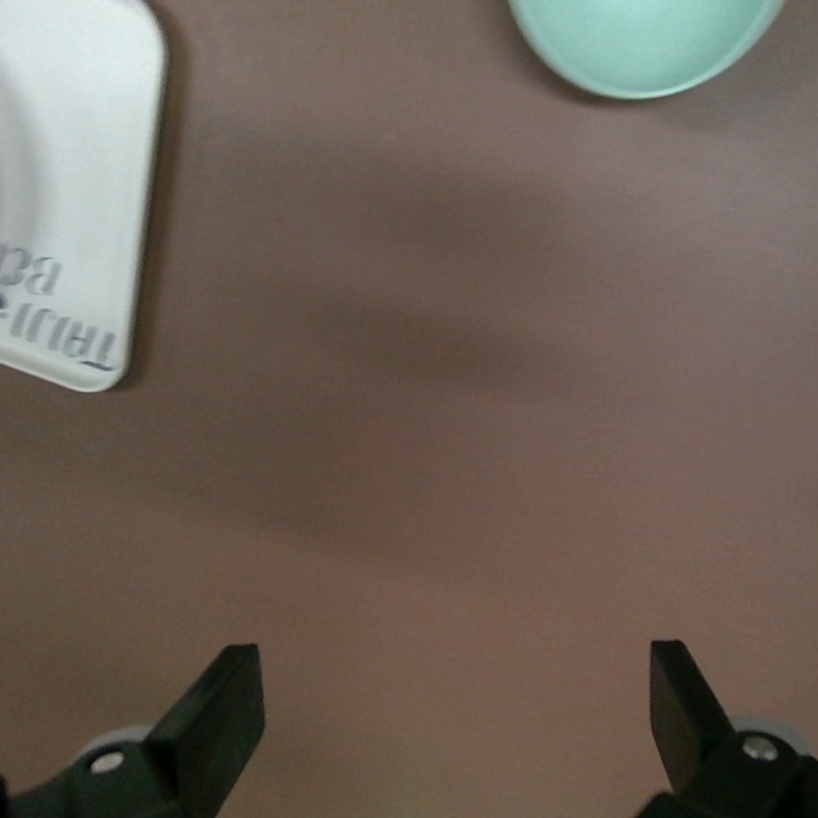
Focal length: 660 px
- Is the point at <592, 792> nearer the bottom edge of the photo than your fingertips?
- Yes.
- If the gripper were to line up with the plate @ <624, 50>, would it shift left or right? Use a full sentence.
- To bring the tool in line with the plate @ <624, 50>, nudge it right.
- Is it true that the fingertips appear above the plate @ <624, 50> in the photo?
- No.
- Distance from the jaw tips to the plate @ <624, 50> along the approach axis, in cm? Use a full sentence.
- The fingertips would come level with the plate @ <624, 50> after a forward move of 21.6 centimetres.
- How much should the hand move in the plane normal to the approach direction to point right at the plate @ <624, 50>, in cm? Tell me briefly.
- Shift 7.9 centimetres right and 23.1 centimetres up.
